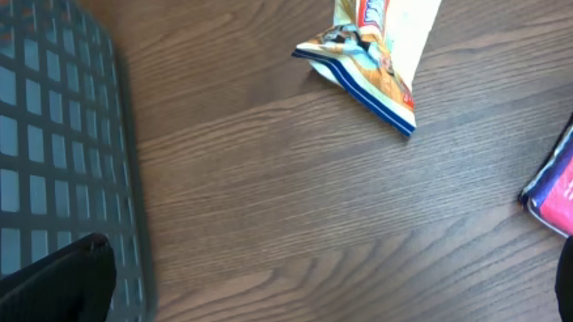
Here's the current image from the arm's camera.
<question>Where is the grey basket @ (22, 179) left-right relative to the gripper fingers, and how far (centimetres)?</question>
<answer>left: 19.5cm</answer>
<question>Guess how far the grey basket is from the lens. Use centimetres.</question>
<answer>approximately 26.9cm</answer>
